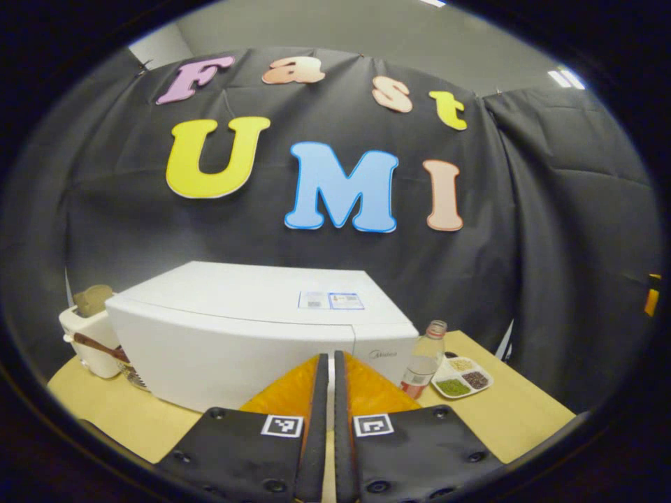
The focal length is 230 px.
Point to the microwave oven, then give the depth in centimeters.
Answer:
(260, 335), 20.5 centimeters

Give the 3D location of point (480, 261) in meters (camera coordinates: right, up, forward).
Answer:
(0.604, -0.045, 0.788)

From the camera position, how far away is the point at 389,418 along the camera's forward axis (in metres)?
0.062

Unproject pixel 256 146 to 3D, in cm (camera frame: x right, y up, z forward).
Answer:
(-25.8, 39.7, 63.1)

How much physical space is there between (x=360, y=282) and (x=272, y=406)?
1.154 ft

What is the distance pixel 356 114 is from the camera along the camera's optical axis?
0.708 meters

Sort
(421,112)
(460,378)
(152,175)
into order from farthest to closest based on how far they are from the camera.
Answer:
(421,112), (152,175), (460,378)

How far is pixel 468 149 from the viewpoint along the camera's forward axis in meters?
0.821

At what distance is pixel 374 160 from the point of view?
2.359ft

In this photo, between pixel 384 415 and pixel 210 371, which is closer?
pixel 384 415

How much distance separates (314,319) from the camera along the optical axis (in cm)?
25.1

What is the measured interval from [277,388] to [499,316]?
3.669 feet

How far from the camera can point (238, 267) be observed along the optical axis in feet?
1.494

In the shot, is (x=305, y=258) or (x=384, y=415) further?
(x=305, y=258)

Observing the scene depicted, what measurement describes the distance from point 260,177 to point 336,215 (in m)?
0.283

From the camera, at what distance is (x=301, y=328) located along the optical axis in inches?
8.89

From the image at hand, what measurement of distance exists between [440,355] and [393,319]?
0.159 metres

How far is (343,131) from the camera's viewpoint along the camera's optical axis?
70.1cm
